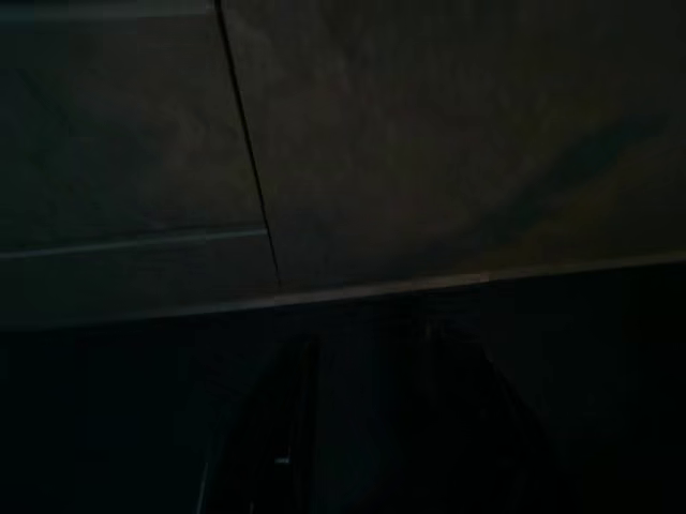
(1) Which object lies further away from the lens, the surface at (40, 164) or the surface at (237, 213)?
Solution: surface at (237, 213)
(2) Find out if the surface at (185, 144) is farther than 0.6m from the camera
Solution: no
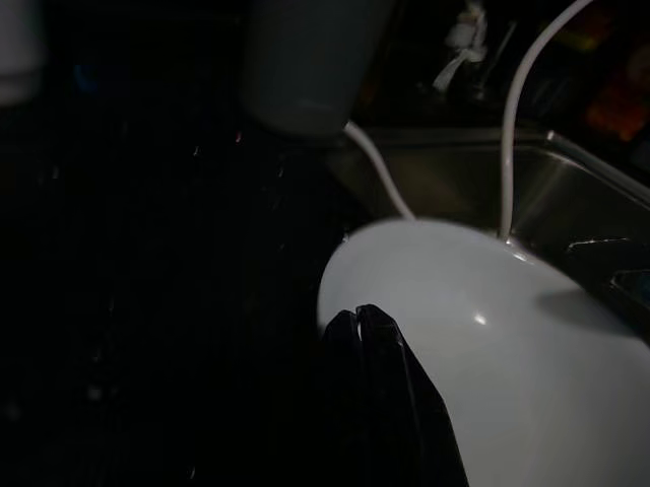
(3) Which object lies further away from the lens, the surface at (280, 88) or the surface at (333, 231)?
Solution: surface at (280, 88)
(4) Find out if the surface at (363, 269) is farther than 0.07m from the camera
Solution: yes
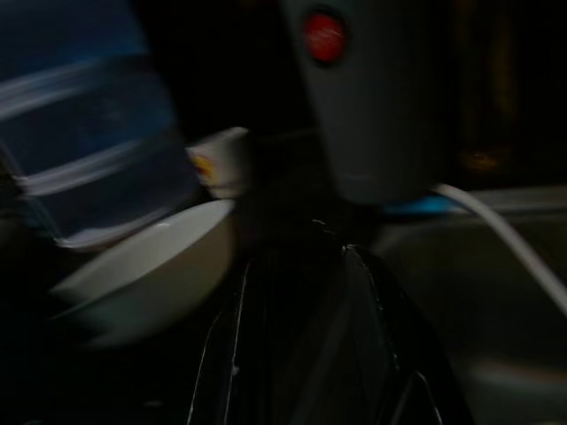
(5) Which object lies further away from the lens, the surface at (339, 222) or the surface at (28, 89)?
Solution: surface at (28, 89)
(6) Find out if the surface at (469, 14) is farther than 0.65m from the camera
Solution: no
